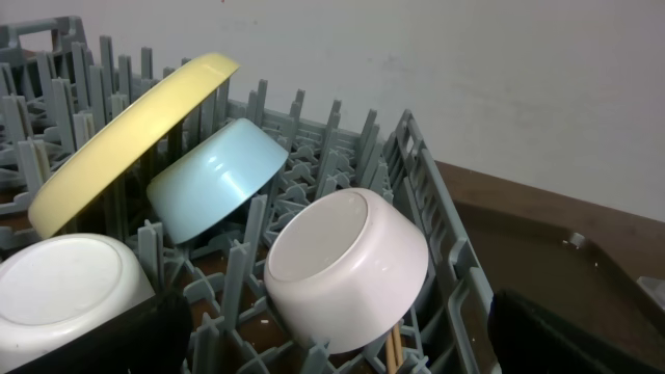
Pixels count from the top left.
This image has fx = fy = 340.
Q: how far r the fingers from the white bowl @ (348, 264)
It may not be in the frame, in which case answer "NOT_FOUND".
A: 9.7 cm
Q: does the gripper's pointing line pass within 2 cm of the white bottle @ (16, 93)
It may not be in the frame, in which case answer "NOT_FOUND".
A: NOT_FOUND
